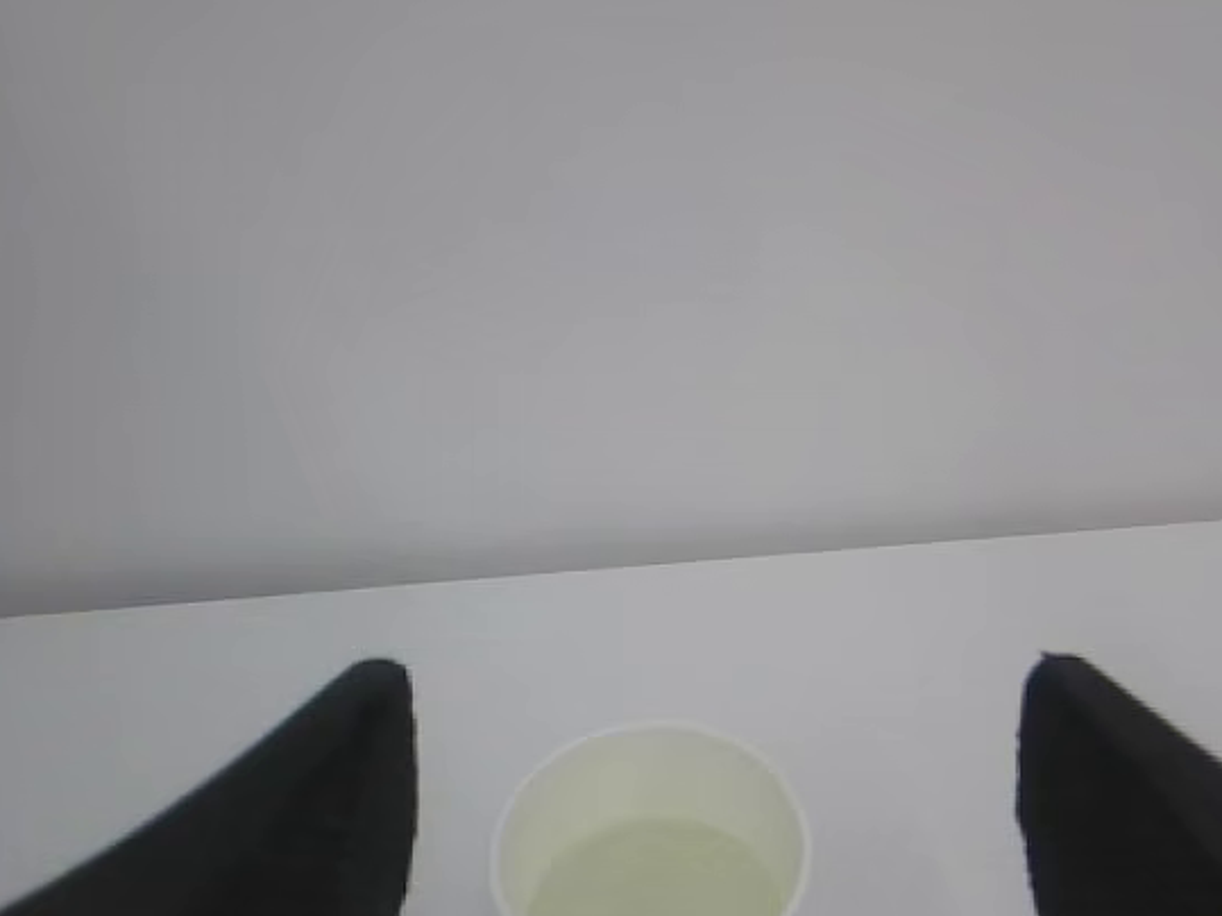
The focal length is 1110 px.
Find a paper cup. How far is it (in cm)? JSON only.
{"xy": [683, 776], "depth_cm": 33.9}
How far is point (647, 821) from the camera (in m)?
0.341
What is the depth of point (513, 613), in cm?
57.4
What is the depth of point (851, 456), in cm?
60.7
